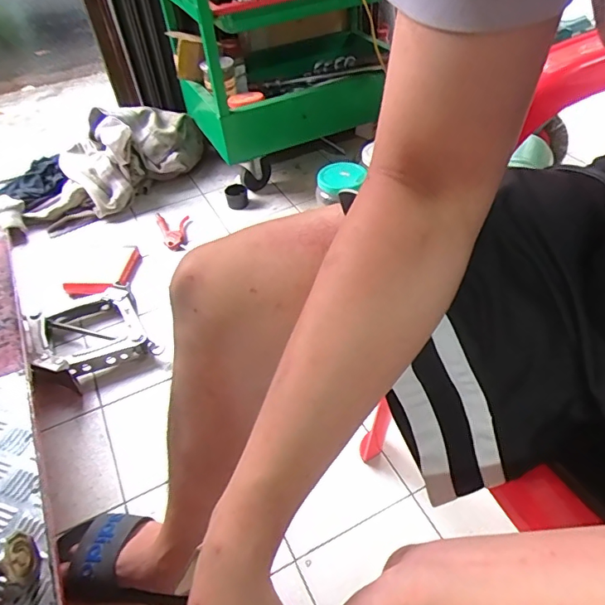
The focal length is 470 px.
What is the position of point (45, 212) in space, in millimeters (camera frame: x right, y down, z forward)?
(-646, -227, 1190)

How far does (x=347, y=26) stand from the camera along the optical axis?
138.5cm

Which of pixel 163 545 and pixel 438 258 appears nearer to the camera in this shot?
pixel 438 258

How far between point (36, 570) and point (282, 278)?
43.1 cm

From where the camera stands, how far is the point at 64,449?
2.538 ft

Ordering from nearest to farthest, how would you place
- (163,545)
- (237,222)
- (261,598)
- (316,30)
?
(261,598)
(163,545)
(237,222)
(316,30)

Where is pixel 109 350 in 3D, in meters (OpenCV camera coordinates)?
(-0.352, 0.089, 0.863)

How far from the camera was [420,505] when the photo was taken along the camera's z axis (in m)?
0.71

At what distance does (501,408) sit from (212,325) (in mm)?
215

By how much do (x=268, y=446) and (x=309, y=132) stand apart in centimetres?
109.1

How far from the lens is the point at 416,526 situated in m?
0.70

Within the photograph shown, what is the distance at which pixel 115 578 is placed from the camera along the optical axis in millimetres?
595

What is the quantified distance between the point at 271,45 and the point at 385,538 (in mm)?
1253

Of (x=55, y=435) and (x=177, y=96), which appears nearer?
(x=55, y=435)

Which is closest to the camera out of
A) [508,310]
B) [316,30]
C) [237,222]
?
[508,310]

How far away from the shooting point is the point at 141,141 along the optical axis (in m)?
1.25

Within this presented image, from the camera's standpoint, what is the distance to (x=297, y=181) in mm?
1356

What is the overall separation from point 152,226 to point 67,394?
1.591 ft

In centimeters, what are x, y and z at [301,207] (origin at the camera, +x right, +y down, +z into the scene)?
(-0.3, -25.4, 126.5)

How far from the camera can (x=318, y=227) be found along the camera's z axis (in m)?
0.34

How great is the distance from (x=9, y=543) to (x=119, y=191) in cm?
90.2

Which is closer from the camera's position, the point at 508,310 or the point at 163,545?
the point at 508,310

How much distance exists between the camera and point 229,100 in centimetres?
114.3
